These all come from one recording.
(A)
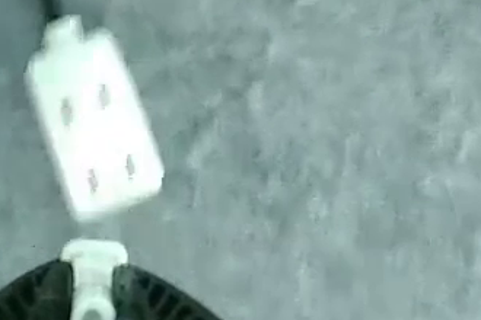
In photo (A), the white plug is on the left.
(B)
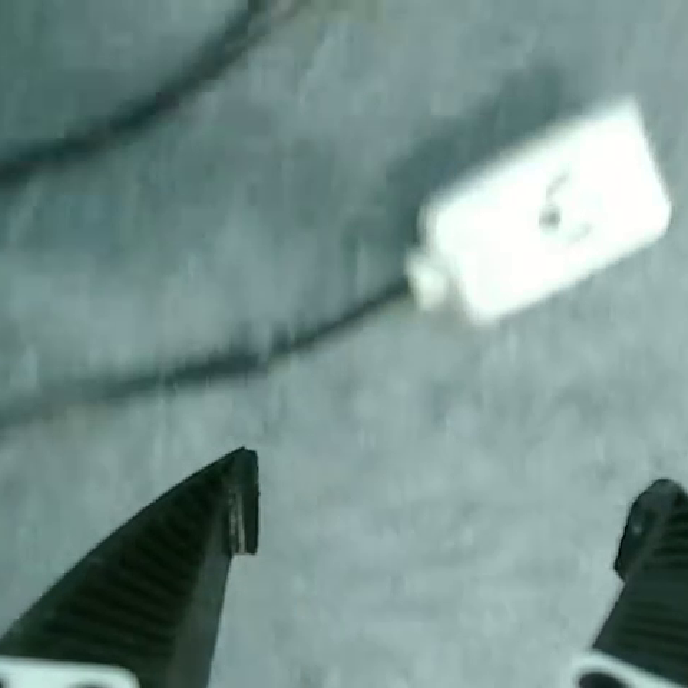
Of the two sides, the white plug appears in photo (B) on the right.
